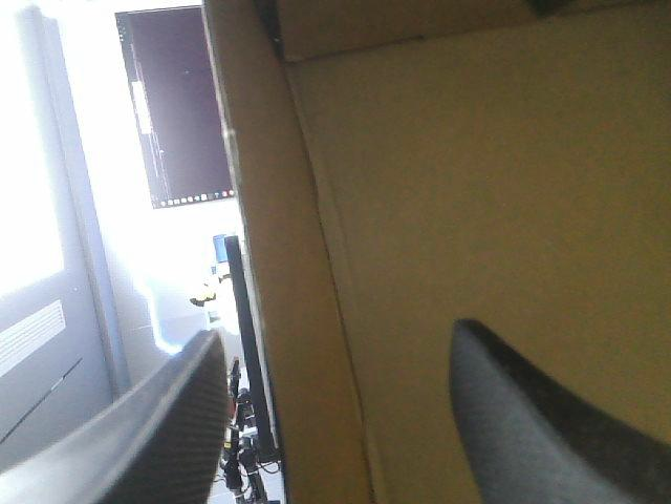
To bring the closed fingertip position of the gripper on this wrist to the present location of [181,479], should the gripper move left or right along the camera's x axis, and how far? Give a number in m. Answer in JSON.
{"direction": "left", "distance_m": 0.027}

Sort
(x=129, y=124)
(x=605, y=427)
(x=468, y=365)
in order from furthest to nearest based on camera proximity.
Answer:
(x=129, y=124), (x=468, y=365), (x=605, y=427)

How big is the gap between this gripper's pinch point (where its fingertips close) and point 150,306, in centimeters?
490.6

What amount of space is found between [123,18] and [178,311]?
2.574 meters

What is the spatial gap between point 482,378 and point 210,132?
4.922m

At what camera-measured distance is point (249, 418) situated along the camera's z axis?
6.232 ft

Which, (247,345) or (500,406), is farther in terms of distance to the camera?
(247,345)

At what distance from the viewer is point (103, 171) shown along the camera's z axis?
439.3cm

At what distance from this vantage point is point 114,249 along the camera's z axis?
450.6cm

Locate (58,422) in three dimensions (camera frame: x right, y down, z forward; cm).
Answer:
(-182.7, 131.3, 350.2)

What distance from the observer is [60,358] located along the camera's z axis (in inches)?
142.00

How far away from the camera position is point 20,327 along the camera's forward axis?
3.123 m

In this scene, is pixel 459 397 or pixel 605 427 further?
pixel 459 397

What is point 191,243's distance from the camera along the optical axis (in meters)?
4.767

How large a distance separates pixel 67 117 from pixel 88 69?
0.453m

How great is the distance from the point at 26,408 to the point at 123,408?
3669mm

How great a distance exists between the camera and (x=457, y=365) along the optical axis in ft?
0.367

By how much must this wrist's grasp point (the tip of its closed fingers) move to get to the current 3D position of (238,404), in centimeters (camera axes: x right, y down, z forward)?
(-34.8, 63.2, 181.5)

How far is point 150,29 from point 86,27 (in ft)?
1.644

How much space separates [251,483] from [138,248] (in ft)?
10.462

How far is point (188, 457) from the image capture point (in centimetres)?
9.3

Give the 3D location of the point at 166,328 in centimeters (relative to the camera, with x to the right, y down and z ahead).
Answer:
(-151.8, 93.5, 477.5)

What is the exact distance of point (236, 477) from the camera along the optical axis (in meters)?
1.801

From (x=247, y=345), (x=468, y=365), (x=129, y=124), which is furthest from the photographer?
(x=129, y=124)

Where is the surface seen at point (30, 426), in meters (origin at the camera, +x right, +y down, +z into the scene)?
(-1.803, 1.204, 3.141)

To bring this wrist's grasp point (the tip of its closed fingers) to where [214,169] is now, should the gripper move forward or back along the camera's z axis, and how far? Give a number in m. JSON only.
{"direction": "forward", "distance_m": 4.741}

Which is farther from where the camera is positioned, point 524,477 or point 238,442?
point 238,442
